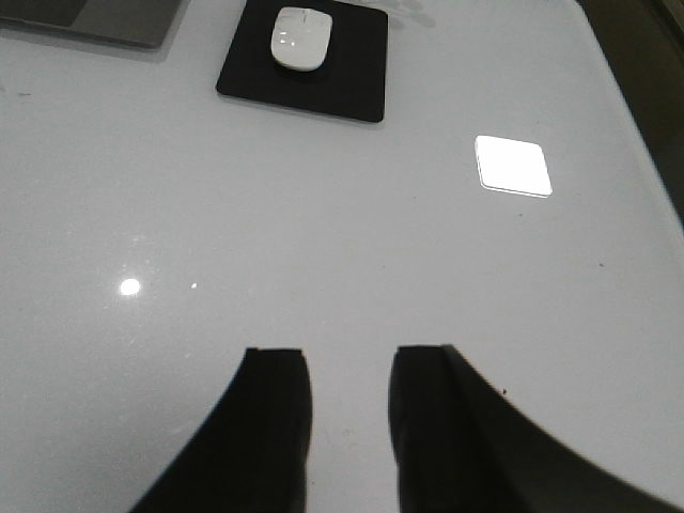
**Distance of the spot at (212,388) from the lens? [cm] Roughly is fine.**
33 cm

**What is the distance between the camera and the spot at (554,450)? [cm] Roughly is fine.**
7 cm

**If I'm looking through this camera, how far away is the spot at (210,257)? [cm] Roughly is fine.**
39 cm

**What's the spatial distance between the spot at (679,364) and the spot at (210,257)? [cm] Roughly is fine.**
36 cm

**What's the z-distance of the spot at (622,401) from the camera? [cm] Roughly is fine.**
38 cm

